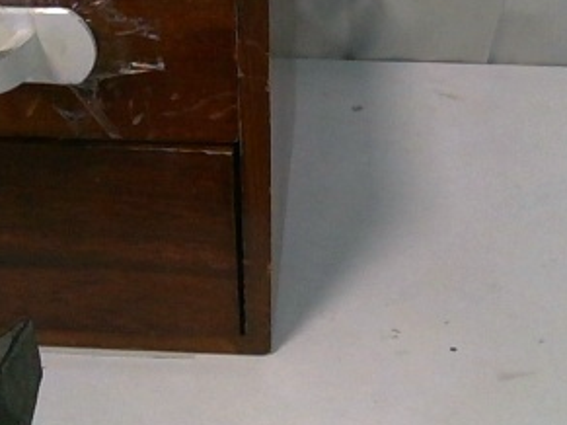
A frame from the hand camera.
Please determine whether the point at (199, 38) is closer to the camera than the point at (406, 108). -> Yep.
Estimate how far from the lens the point at (267, 12) is. (Unit: inches) Roughly is fine. Leave out the unit. -> 11
What's the depth to the point at (205, 363), in inches? Roughly is fine. Leave out the unit. -> 15
Between the point at (154, 77) and the point at (564, 30), what's closest to the camera? -> point at (154, 77)
is the point at (445, 92) further away than 12 inches from cam -> Yep.
